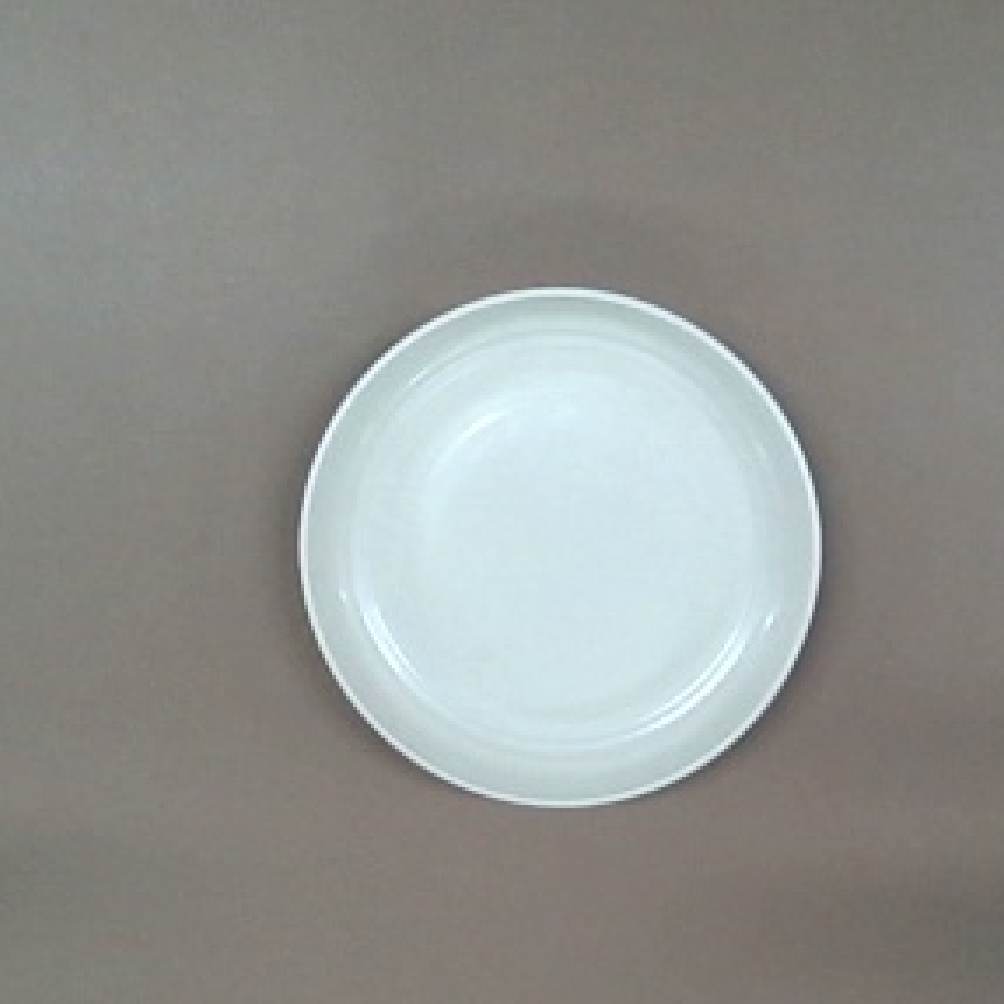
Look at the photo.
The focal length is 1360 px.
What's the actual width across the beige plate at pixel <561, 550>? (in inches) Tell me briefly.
The real-world width of the beige plate at pixel <561, 550> is close to 7.9 inches.
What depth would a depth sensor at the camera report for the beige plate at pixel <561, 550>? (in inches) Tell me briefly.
The beige plate at pixel <561, 550> appears at a camera distance of 21.0 inches.
